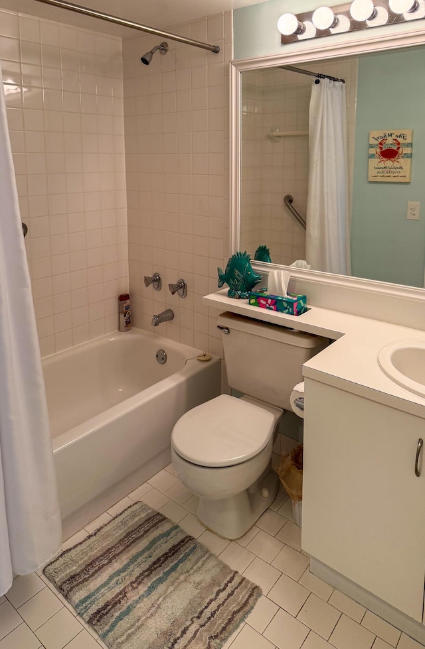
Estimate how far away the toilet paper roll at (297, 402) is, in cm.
162.3
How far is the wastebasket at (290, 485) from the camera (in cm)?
199.9
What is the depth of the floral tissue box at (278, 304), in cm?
192.9
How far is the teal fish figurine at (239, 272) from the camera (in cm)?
208.2
